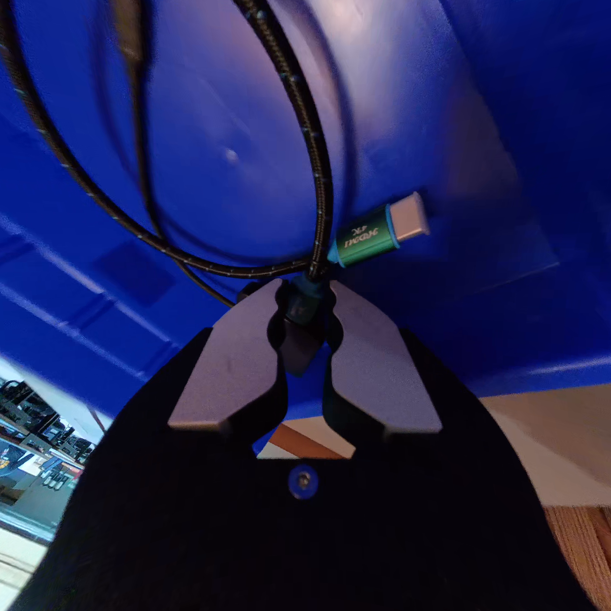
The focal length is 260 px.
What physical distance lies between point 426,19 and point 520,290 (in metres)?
0.109

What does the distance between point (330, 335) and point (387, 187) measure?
2.77 inches

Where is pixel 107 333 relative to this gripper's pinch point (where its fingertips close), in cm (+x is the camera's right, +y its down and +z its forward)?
(-11.4, 2.7, 0.6)

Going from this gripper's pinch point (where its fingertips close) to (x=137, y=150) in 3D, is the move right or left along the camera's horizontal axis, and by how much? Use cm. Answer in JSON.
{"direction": "left", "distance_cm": 8.7}

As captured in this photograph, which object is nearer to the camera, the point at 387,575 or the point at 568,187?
the point at 387,575

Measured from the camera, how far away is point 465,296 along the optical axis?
13.7cm

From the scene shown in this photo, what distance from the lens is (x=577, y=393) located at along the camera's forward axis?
0.528 feet

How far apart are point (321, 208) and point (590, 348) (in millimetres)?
105

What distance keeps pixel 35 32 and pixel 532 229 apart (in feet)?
0.767

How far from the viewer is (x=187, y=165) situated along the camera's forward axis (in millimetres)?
135

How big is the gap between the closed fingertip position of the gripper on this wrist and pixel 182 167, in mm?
91

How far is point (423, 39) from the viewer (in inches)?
3.24

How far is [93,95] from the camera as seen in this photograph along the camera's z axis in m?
0.126

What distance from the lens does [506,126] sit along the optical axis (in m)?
0.089

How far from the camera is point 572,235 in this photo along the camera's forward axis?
10.4 cm

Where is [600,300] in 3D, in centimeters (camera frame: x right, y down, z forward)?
(10.7, -0.2, 9.3)

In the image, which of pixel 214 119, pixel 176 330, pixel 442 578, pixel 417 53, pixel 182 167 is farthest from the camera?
pixel 176 330

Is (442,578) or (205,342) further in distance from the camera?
(205,342)

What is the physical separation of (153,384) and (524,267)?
0.156 meters

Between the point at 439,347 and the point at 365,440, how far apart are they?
0.268ft

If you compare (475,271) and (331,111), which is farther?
(475,271)

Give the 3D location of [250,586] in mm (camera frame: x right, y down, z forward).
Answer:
(-8, 41, 38)

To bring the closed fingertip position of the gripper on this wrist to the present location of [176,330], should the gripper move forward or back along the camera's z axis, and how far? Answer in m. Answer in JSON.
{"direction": "forward", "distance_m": 0.030}

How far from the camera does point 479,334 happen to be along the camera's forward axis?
0.119m

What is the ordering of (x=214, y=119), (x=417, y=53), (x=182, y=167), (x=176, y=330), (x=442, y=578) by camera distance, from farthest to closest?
(x=176, y=330)
(x=182, y=167)
(x=214, y=119)
(x=417, y=53)
(x=442, y=578)

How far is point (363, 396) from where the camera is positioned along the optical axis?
0.226 ft

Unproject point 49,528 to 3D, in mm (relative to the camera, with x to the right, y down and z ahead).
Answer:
(-4148, 3612, 4148)
